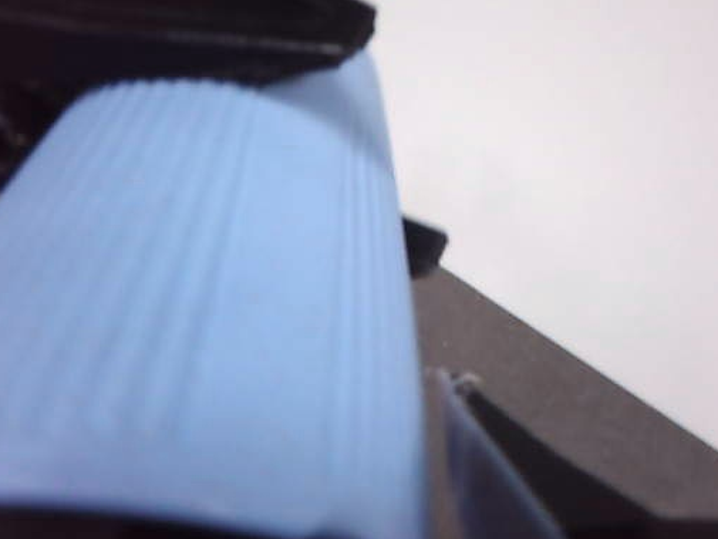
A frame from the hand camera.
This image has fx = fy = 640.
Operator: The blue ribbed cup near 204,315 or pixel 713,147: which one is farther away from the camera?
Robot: pixel 713,147
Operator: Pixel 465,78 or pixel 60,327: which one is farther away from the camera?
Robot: pixel 465,78
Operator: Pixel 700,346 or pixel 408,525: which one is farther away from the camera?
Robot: pixel 700,346
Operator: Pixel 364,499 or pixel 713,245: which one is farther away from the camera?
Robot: pixel 713,245
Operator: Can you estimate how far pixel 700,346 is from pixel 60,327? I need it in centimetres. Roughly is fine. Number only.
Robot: 84
